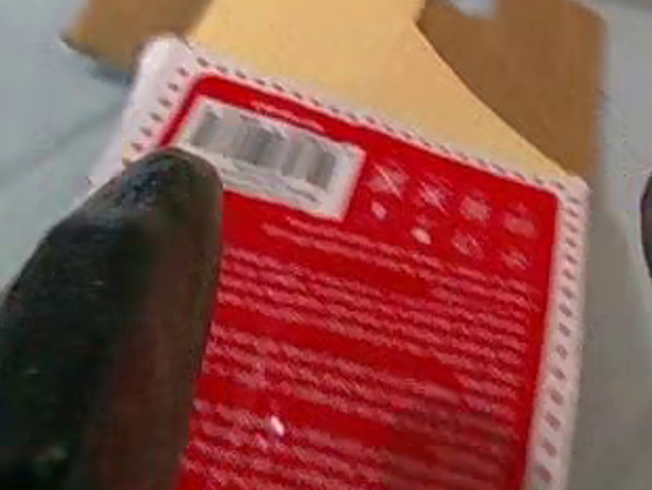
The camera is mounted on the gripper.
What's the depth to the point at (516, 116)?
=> Around 17.6 centimetres.
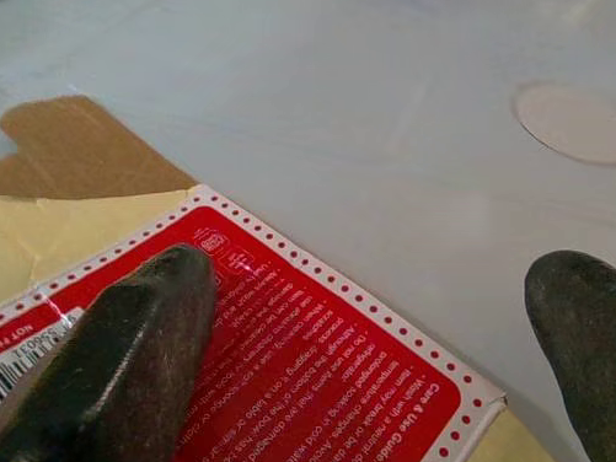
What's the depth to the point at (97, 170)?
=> Around 13.9 centimetres.
